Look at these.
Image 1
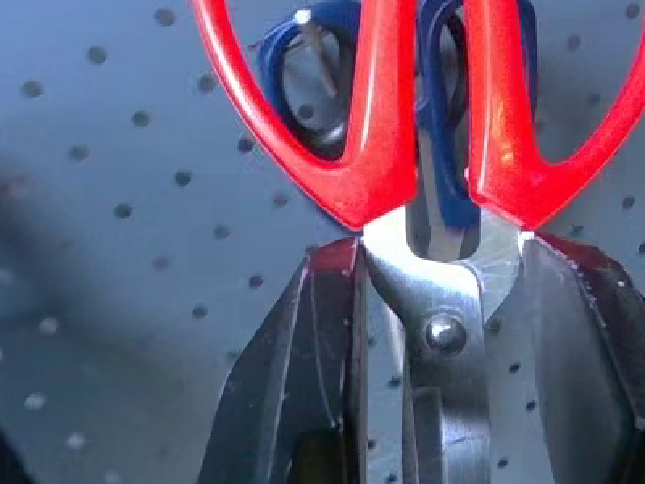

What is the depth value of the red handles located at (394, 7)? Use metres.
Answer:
0.094
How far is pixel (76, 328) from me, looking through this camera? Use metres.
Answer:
0.248
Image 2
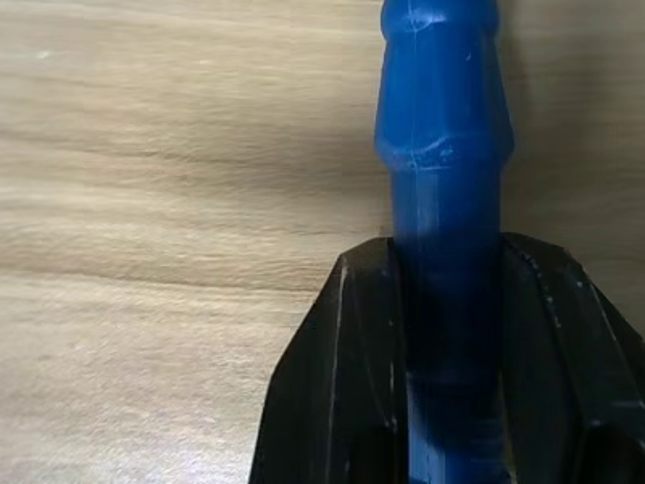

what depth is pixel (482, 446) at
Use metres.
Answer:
0.095
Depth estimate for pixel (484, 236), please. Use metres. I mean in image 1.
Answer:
0.098
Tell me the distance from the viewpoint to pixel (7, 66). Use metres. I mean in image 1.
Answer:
0.209
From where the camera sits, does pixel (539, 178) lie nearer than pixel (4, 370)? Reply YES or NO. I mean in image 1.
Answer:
YES
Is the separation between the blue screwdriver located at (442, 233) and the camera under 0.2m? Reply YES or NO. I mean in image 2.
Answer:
YES
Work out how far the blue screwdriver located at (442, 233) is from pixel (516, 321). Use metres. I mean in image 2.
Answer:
0.016
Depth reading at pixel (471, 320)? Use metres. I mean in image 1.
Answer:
0.099
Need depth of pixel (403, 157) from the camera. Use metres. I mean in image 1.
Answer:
0.096
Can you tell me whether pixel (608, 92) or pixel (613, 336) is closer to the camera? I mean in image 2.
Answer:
pixel (613, 336)
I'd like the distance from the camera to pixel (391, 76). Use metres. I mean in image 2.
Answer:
0.095
